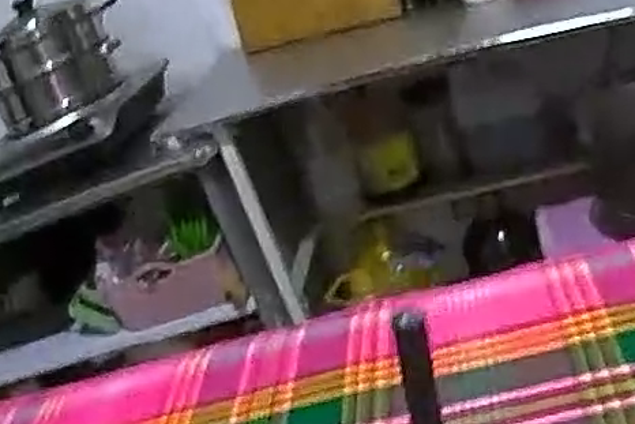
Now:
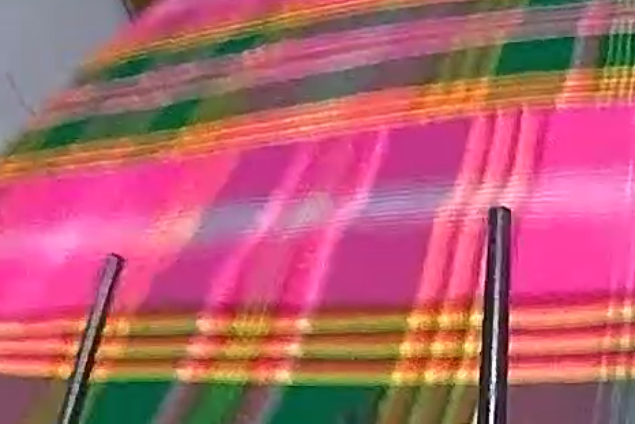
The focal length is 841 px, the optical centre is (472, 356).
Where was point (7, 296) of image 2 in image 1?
out of view
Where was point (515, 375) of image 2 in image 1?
out of view
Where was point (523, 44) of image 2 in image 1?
out of view
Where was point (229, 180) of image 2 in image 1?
out of view
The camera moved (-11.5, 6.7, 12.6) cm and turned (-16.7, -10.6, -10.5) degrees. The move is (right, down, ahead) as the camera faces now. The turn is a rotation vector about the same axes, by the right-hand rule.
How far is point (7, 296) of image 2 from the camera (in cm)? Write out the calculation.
In image 1: out of view, so can't triangulate
Depth ≈ 34.1 cm
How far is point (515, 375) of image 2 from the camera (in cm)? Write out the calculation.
In image 1: out of view, so can't triangulate
Depth ≈ 23.9 cm
